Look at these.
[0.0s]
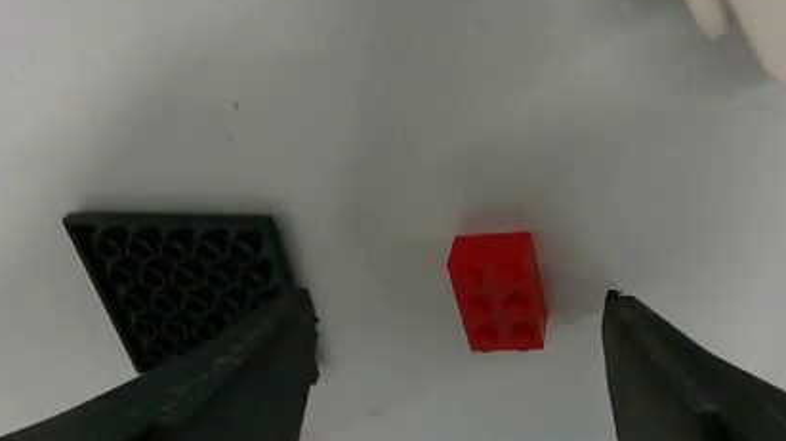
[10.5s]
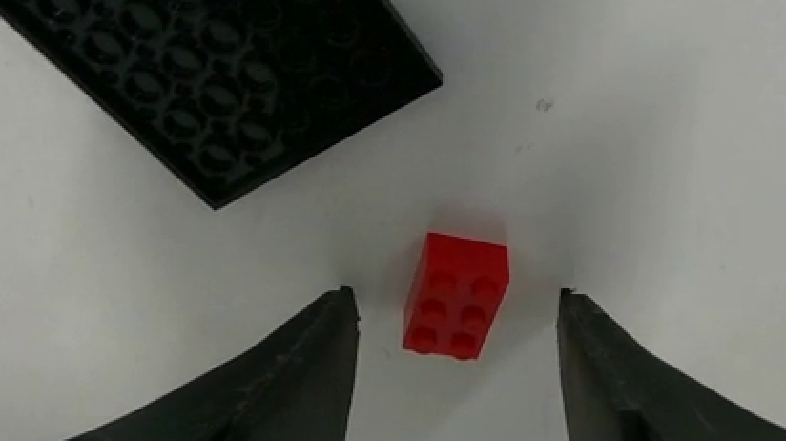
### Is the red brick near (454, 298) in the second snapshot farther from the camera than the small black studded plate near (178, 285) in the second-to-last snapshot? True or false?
false

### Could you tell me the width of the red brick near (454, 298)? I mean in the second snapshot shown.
1.7 cm

